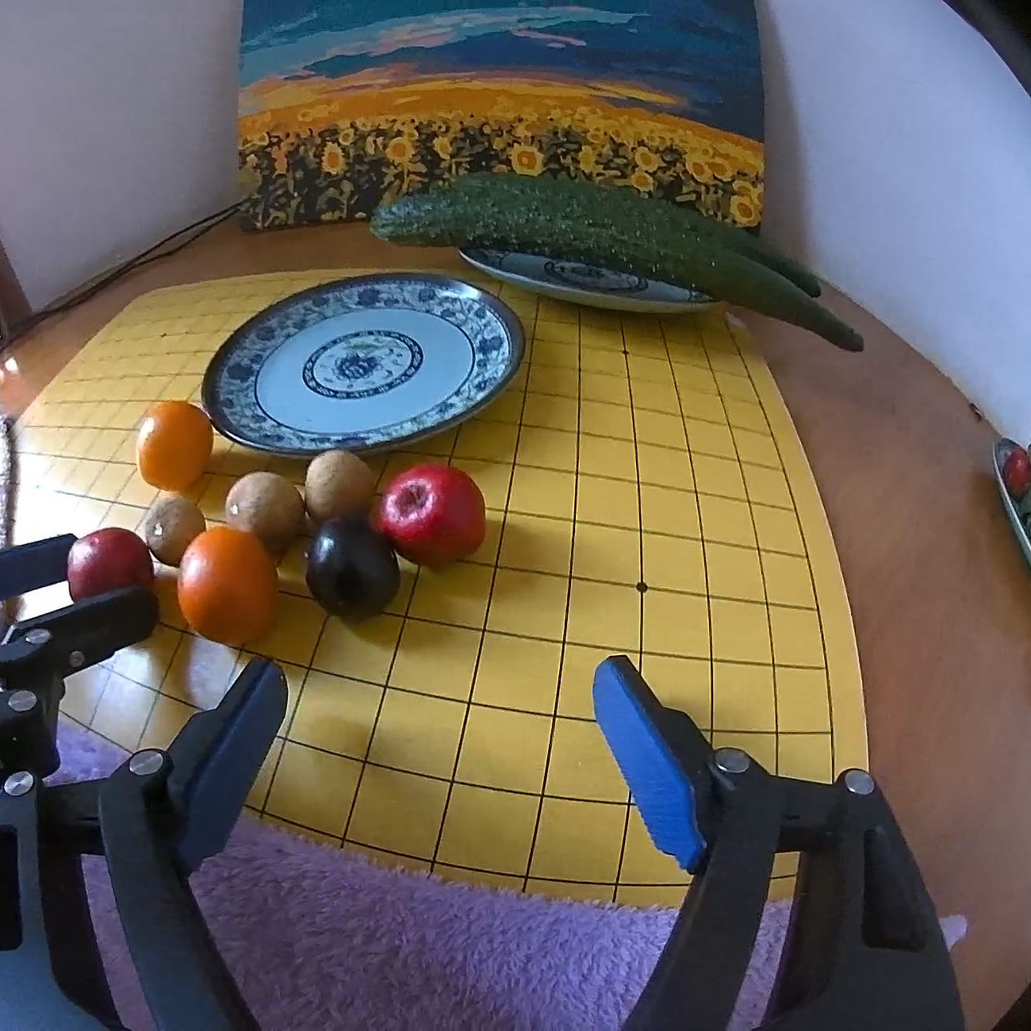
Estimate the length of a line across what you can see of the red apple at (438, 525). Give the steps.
Real span ≈ 2.9 cm
Edges: (410, 468), (456, 559)
Span in the image = √((456 − 410)² + (559 − 468)²) = 102 px
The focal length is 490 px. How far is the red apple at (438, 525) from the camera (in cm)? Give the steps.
Depth = focal length × real span ÷ span in the image = 490 × 2.9 ÷ 102 = 13.9 cm
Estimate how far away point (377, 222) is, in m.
0.251
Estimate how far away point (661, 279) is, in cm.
21.1
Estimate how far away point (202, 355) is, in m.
0.246
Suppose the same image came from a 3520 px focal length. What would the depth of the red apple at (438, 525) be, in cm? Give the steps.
Depth = focal length × real span ÷ span in the image = 3520 × 2.9 ÷ 102 = 100.1 cm
